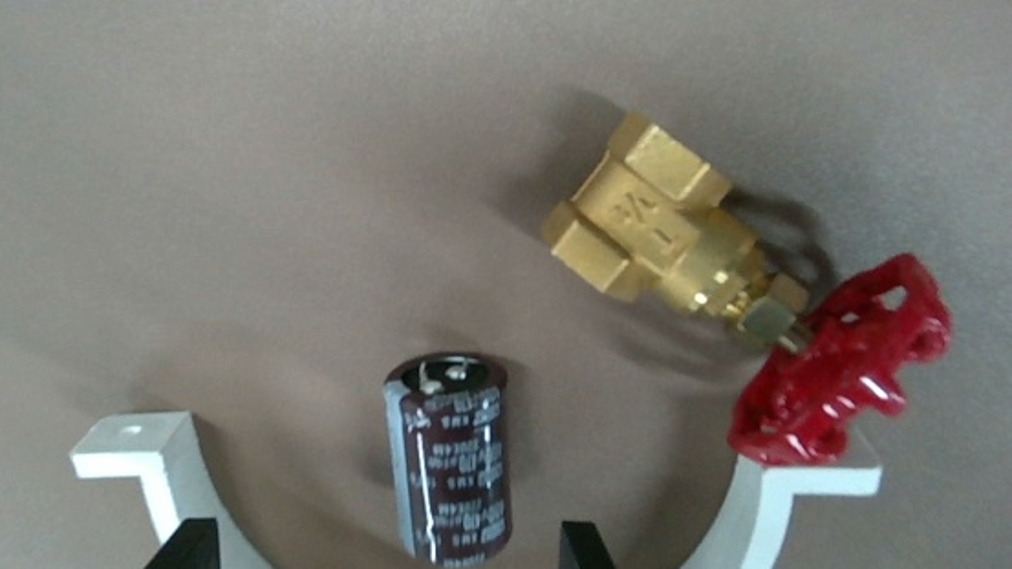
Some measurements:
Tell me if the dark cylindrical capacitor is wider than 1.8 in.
no
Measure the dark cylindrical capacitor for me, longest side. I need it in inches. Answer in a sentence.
Measured end to end, the dark cylindrical capacitor is approximately 2.1 in.
